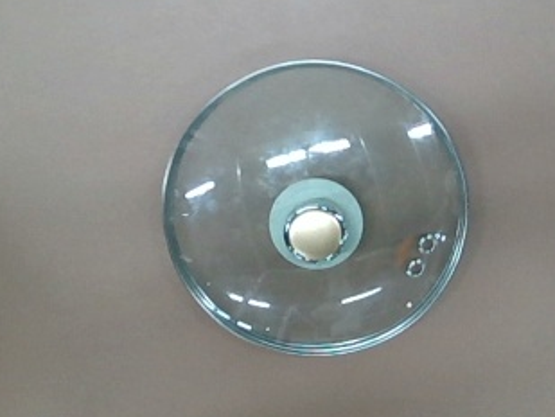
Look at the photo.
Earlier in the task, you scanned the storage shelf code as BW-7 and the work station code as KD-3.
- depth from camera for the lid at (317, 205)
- From the lens, the lid at (317, 205) is about 513 millimeters away.
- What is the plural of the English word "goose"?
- The plural of "goose" is "geese".
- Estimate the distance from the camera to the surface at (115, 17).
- The distance between the lens and the surface at (115, 17) is 524 millimeters.
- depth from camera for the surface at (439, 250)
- The surface at (439, 250) is at a depth of 547 millimeters.
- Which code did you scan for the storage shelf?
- BW-7
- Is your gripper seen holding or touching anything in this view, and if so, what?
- Nothing that can be seen
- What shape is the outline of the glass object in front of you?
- Round
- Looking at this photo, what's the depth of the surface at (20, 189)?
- The estimated depth of the surface at (20, 189) from the camera is 564 millimeters.
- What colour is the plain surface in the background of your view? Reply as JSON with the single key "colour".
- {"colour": "brownish grey"}
